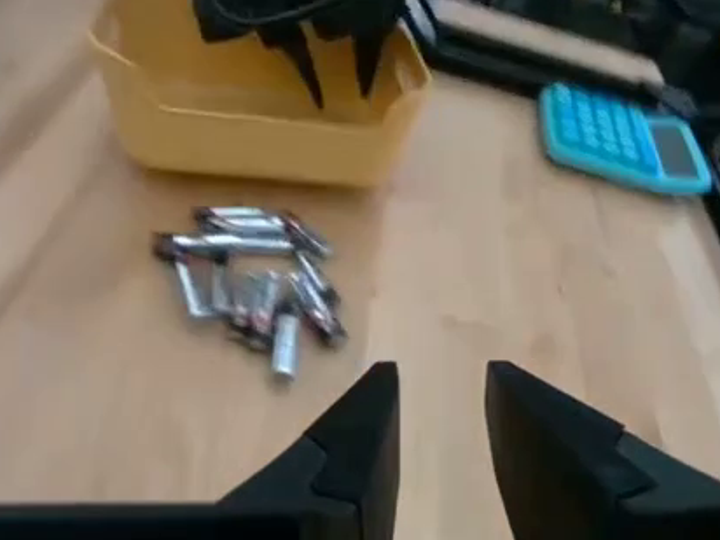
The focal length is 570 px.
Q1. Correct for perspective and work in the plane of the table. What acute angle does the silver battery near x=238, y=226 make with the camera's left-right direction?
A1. 11 degrees

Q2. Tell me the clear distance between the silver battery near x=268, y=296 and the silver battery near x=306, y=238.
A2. 29 mm

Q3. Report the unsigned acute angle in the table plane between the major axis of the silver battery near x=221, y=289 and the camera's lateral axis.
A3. 81 degrees

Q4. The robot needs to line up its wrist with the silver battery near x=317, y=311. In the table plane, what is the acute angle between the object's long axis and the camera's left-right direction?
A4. 53 degrees

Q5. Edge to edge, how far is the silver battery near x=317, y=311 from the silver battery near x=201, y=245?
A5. 17 mm

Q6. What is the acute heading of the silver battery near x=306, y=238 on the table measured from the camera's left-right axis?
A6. 32 degrees

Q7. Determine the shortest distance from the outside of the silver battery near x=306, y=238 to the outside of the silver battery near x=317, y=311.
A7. 23 mm

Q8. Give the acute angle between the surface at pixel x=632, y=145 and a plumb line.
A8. 89 degrees

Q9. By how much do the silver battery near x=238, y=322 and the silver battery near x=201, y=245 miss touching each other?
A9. 17 mm

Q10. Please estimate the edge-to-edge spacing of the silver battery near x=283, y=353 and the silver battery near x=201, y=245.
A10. 38 mm

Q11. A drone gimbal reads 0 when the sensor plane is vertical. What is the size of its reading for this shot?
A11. 47 degrees

